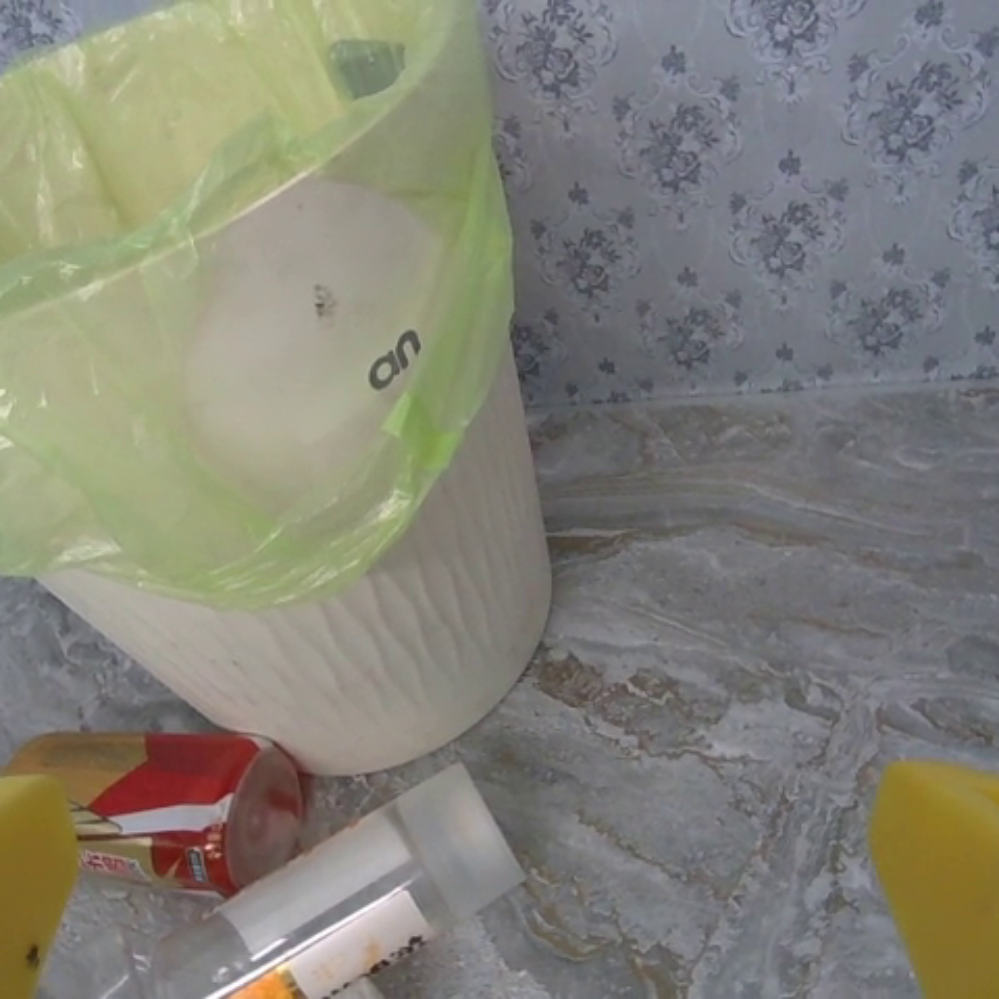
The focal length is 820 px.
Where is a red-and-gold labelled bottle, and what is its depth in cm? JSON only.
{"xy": [171, 810], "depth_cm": 35.9}
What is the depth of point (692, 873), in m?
0.350
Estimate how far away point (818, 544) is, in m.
0.444
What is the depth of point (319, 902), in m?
0.329
